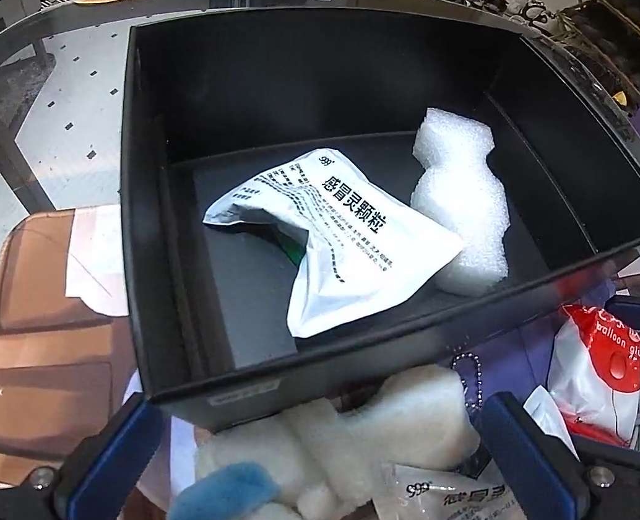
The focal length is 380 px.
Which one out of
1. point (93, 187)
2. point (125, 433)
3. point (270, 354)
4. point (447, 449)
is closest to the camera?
point (125, 433)

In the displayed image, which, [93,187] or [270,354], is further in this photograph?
[93,187]

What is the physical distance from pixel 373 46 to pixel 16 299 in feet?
0.600

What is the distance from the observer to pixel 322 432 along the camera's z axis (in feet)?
0.304

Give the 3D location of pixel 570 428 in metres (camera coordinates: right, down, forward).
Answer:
(0.098, 0.064, 0.114)

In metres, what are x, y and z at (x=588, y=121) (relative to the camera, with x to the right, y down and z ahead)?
(0.118, -0.064, 0.130)

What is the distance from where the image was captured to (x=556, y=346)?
0.140 m

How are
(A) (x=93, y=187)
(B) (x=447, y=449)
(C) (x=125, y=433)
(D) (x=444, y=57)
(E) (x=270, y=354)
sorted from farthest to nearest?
(A) (x=93, y=187) > (D) (x=444, y=57) > (E) (x=270, y=354) > (B) (x=447, y=449) > (C) (x=125, y=433)

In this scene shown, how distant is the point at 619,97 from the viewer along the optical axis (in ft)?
2.188

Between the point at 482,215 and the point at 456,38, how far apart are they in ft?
0.287

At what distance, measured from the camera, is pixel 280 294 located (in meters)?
0.138

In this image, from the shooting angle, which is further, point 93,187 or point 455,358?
point 93,187

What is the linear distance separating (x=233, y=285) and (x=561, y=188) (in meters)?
0.155

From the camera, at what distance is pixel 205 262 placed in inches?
5.44

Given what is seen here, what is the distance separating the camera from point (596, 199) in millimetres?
136

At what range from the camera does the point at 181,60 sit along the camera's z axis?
0.114 metres

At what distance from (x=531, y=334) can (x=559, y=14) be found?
194.5 cm

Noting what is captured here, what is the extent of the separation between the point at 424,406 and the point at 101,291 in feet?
0.404

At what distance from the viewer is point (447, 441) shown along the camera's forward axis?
0.335 feet

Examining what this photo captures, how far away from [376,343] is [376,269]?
0.214 ft

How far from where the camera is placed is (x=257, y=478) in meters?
0.087

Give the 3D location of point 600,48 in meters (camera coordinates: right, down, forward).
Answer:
(1.152, -0.905, 1.072)

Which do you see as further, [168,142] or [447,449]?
[168,142]
